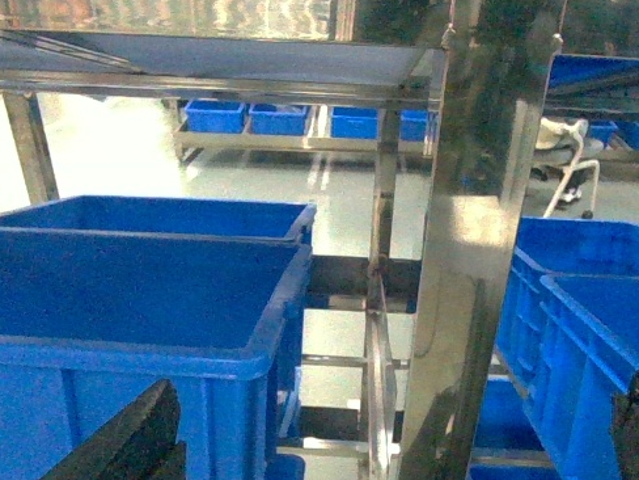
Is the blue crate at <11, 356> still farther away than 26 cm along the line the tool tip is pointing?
No
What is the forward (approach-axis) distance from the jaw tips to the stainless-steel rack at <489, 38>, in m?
~0.113 m
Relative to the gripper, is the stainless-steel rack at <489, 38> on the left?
No
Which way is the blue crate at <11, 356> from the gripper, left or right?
Left
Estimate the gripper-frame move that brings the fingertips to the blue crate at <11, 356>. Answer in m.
Left 0.235 m, then down 0.150 m, then forward 0.200 m
